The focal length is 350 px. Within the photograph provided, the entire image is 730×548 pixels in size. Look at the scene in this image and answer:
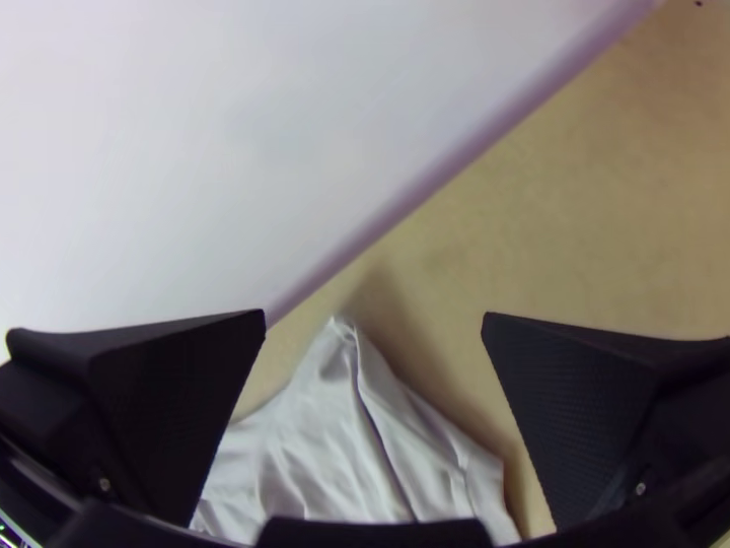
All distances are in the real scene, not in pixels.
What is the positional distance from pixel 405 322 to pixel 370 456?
0.102m

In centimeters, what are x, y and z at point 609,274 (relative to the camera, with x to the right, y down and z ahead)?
(13.0, 0.4, 15.3)

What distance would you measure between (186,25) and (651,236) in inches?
10.16

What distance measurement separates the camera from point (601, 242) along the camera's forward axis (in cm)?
15.8

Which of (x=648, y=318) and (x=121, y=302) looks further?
(x=121, y=302)

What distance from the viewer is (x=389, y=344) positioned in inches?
9.22

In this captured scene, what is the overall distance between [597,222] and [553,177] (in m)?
0.040

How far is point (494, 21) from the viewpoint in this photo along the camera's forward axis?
0.162 metres

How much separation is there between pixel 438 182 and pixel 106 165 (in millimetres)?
229

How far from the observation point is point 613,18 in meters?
0.164

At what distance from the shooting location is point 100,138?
14.0 cm

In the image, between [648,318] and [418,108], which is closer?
[648,318]

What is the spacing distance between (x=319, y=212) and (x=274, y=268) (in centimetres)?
7.0

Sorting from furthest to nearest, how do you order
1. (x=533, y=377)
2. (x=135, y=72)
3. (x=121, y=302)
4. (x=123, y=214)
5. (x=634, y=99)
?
(x=121, y=302), (x=123, y=214), (x=634, y=99), (x=135, y=72), (x=533, y=377)

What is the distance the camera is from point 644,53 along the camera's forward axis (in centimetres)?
13.8

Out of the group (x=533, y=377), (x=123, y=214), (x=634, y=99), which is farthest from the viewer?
(x=123, y=214)

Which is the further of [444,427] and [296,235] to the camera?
[296,235]

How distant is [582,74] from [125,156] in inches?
11.46

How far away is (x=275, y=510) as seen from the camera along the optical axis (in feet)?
0.897

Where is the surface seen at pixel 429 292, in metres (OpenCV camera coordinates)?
(0.041, 0.012, 0.222)

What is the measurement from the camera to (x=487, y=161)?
210mm

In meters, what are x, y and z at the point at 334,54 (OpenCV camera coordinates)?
(-0.017, -0.115, 0.157)

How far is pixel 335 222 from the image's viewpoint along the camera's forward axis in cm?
27.1
